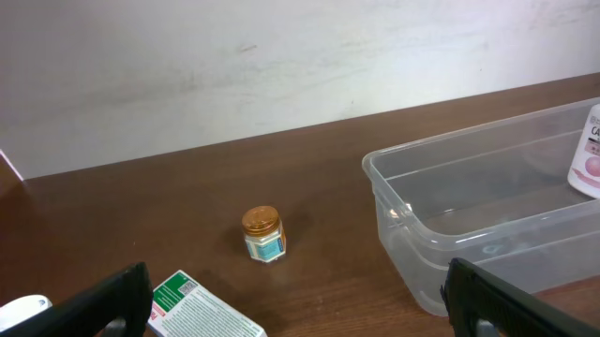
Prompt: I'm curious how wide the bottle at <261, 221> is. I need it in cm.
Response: Probably around 4 cm.

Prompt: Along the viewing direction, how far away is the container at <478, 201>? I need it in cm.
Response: I'd estimate 36 cm.

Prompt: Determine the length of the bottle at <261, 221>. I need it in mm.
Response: It's 61 mm long.

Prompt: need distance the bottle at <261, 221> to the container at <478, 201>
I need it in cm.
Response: Looks like 25 cm.

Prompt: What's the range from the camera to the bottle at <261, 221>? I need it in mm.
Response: It's 314 mm away.

